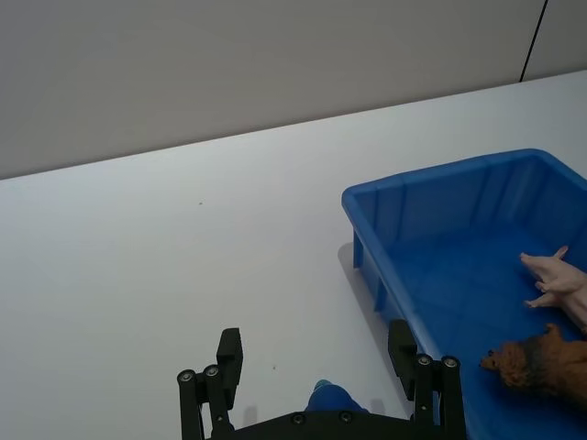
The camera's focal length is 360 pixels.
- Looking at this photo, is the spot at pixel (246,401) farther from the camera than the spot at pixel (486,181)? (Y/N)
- N
